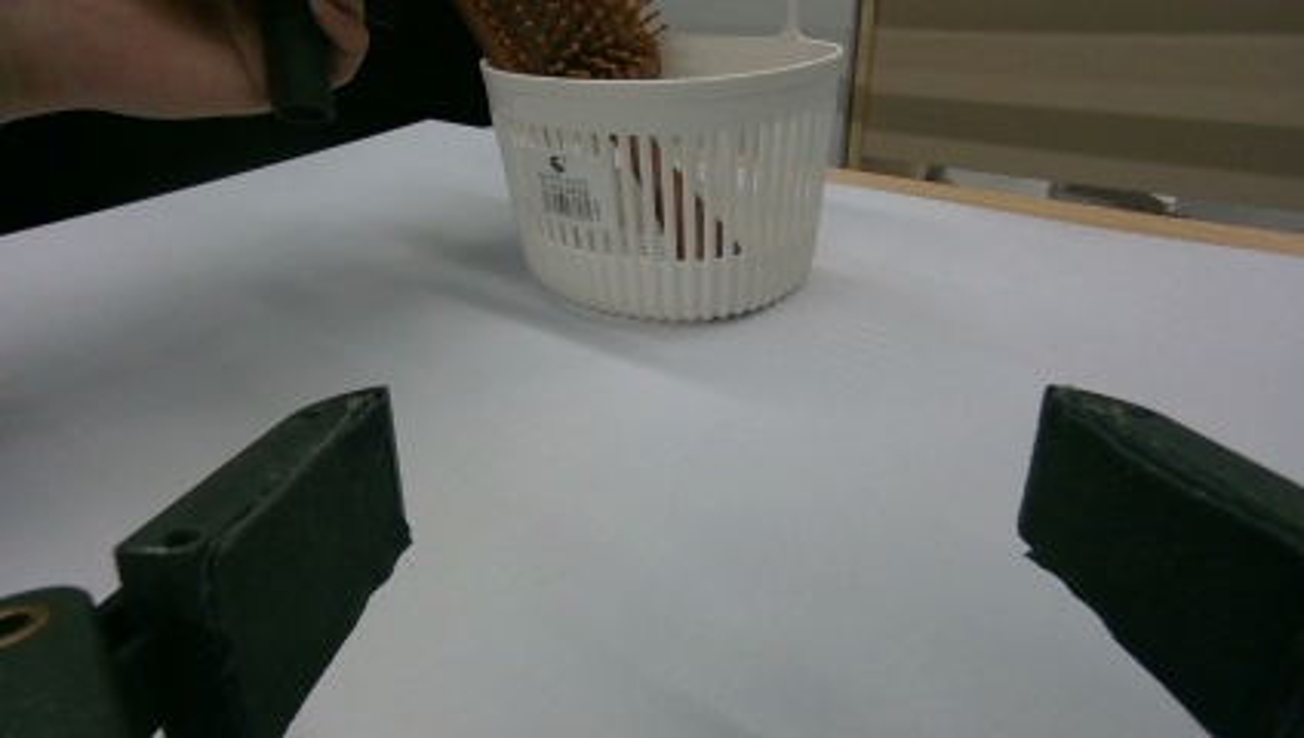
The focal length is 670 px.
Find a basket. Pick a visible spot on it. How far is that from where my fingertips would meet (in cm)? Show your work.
Where the fingertips would meet: pixel (703, 407), depth: about 11.2 cm
Basket: pixel (668, 198), depth: about 26.1 cm
Ahead = object depth - fingertip depth = 26.1 - 11.2 = 14.9 cm
Right of the fingertips: about -0.2 cm
Down from the fingertips: about -7.3 cm
Straight-line distance = sqrt(ahead^2 + right^2 + down^2) = sqrt(14.9^2 + (-0.2)^2 + (-7.3)^2) = 16.6 cm
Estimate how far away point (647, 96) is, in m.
0.24
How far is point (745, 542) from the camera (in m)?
0.19
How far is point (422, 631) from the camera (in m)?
0.17
